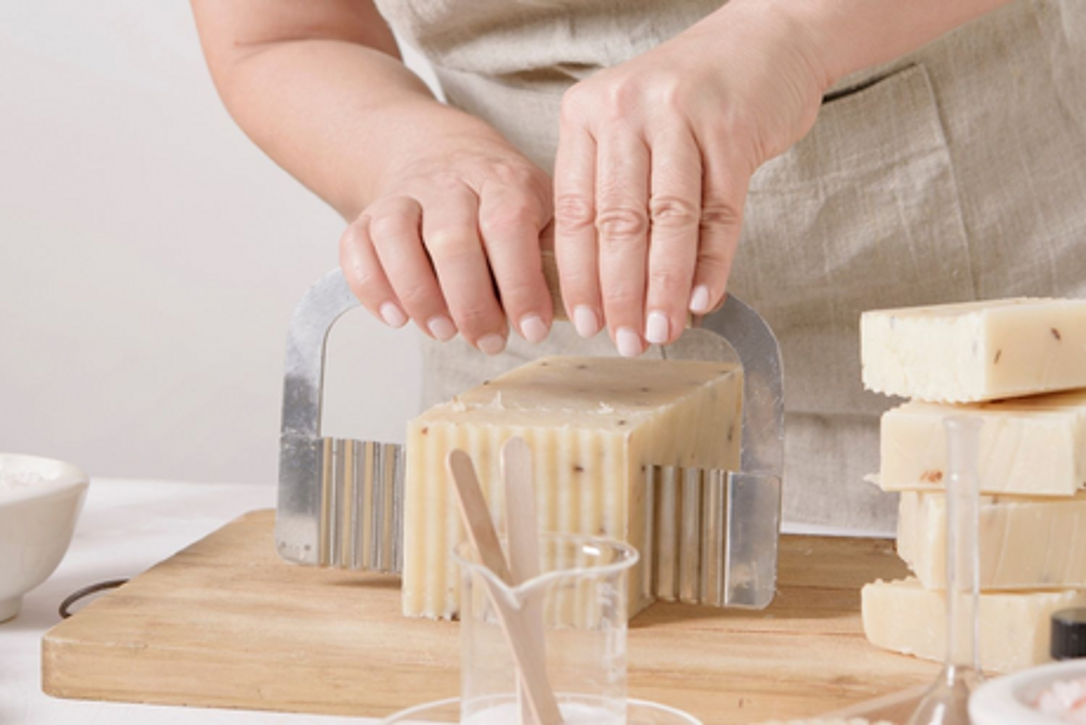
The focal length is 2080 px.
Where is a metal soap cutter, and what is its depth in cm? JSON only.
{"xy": [678, 511], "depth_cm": 74.9}
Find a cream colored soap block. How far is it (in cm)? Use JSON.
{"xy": [567, 452], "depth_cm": 72.9}
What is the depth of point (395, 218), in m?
0.780
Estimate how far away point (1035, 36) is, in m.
0.931
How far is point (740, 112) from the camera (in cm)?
74.8
